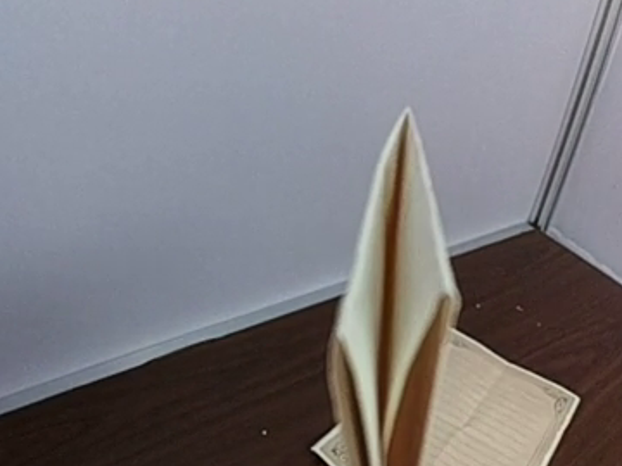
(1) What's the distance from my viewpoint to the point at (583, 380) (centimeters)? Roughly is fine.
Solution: 61 centimeters.
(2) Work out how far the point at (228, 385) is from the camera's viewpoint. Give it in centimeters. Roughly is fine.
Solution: 55 centimeters.
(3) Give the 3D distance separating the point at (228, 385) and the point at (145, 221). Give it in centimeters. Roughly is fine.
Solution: 18 centimeters.
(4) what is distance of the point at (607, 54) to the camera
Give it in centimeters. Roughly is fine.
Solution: 80 centimeters.
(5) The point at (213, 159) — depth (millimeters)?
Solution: 543 millimeters.
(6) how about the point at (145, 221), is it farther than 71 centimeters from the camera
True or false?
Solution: False.
